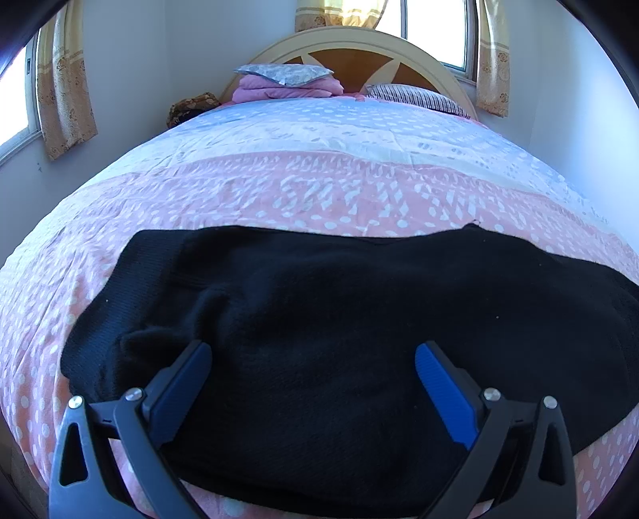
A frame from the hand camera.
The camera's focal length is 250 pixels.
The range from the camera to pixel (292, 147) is 0.326 m.
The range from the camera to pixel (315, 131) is 0.398 m.
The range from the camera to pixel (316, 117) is 0.531 m.
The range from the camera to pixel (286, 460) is 0.073 m.
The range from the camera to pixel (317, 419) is 0.084 m.
